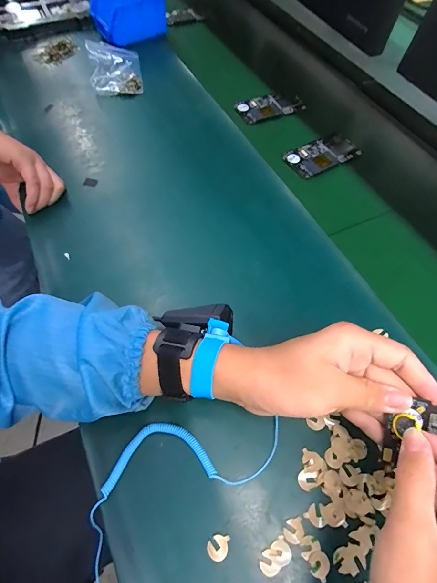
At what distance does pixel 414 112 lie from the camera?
67.2 cm

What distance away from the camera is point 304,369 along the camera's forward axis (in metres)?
0.24

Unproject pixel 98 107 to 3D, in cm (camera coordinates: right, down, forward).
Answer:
(-21.5, -33.2, 58.6)

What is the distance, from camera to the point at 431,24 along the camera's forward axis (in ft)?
1.61

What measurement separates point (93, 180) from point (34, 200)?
9.5 cm

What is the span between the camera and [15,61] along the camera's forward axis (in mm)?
697

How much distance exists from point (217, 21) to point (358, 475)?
50.62 inches

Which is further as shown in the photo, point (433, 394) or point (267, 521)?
point (267, 521)

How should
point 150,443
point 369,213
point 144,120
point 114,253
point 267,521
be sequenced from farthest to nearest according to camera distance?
point 144,120, point 369,213, point 114,253, point 150,443, point 267,521

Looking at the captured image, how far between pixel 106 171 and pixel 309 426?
0.45 m

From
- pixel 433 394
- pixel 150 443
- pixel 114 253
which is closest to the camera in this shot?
pixel 433 394

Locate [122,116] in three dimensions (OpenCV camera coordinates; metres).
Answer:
(-0.169, -0.308, 0.572)

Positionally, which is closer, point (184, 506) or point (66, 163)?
point (184, 506)

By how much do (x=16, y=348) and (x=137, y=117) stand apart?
0.46 metres

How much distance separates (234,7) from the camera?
3.401 ft

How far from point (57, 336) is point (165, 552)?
20.9 cm

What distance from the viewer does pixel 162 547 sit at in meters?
0.28

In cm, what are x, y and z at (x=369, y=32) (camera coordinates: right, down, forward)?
(27.2, -46.6, 58.6)

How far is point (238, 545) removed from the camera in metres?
0.28

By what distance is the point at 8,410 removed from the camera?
0.954 ft

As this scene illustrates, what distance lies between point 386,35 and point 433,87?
136 millimetres

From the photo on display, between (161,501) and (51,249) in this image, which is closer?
(161,501)

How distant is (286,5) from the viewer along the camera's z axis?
790 millimetres
